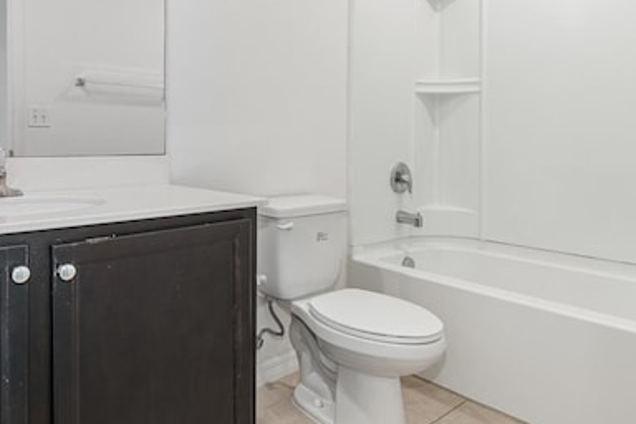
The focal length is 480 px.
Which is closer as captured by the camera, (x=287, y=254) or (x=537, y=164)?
(x=287, y=254)

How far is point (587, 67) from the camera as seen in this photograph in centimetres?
237

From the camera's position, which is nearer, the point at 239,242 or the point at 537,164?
the point at 239,242

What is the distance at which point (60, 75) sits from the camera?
4.69 feet

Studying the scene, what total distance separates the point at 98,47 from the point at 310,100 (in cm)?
99

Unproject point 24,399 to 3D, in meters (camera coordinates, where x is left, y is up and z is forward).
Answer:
(0.58, -0.37, 0.91)

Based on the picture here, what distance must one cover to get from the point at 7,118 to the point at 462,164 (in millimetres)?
2306

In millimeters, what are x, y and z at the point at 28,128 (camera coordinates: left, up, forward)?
(894, 259, 1372)

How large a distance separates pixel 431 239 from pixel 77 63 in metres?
2.10

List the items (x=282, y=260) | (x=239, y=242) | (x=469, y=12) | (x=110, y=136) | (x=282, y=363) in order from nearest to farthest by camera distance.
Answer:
(x=239, y=242) → (x=110, y=136) → (x=282, y=260) → (x=282, y=363) → (x=469, y=12)

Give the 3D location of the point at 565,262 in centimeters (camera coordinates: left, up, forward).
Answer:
(-120, -23, 253)

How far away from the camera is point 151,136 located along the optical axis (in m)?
1.63

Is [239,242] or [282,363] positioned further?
[282,363]

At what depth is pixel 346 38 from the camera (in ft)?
7.67

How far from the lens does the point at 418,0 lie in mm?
2703

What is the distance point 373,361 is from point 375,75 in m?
1.48

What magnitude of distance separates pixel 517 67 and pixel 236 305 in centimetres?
206

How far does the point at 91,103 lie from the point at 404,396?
66.7 inches

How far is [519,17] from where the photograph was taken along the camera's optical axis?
2543mm

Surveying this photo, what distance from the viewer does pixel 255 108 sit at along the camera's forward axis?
1.97 m

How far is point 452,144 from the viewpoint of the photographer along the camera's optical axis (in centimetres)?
286

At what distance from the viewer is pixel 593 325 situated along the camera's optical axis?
5.82 ft

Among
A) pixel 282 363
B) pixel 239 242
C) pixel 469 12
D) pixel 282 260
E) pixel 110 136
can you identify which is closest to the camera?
pixel 239 242
